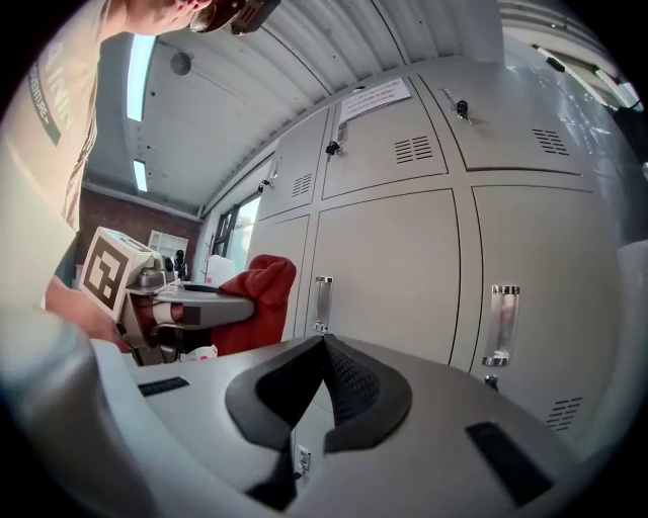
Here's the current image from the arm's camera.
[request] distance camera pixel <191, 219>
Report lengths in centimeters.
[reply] 315.4 cm
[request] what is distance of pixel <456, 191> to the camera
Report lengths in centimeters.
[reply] 18.0 cm
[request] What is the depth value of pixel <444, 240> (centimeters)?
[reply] 18.4 cm
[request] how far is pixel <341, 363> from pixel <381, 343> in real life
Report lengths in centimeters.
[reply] 16.6 cm
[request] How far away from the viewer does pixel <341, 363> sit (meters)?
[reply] 0.080 m
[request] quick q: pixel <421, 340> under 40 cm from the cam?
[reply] Yes
